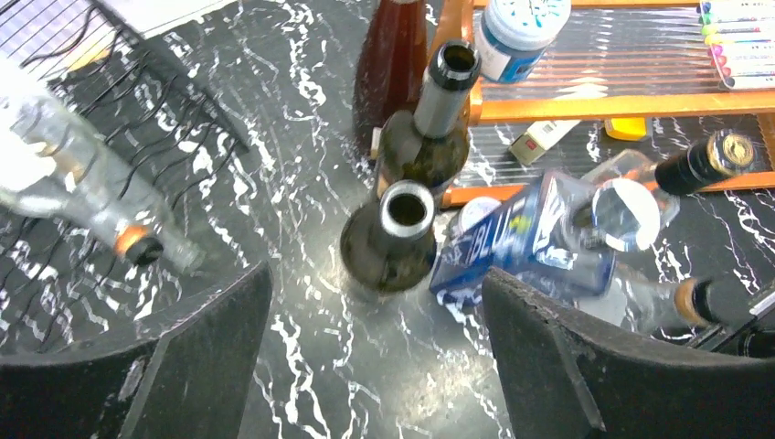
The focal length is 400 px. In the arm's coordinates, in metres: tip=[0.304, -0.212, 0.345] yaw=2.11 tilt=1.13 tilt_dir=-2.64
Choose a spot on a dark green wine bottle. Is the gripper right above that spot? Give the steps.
Dark green wine bottle: pixel (388, 240)
Where the gripper would land: (356, 306)
Gap right in the picture ≈ 0.011 m
Gap up in the picture ≈ 0.025 m
Picture right, in the arm's axes = (cos(yaw), sin(yaw)) = (cos(2.11), sin(2.11)) = (-0.513, 0.858)
Picture up, in the arm's axes = (-sin(yaw), cos(yaw)) = (-0.858, -0.513)
Move = gap right × picture right + gap up × picture up = 0.011 × (-0.513, 0.858) + 0.025 × (-0.858, -0.513) = (-0.027, -0.003) m
Goal = tip + move = (0.304, -0.212) + (-0.027, -0.003) = (0.277, -0.215) m
Length of the move = √((-0.027)² + (-0.003)²) = 0.027 m
Lined up (within 0.02 m)? 0.027 ≥ 0.02, so no
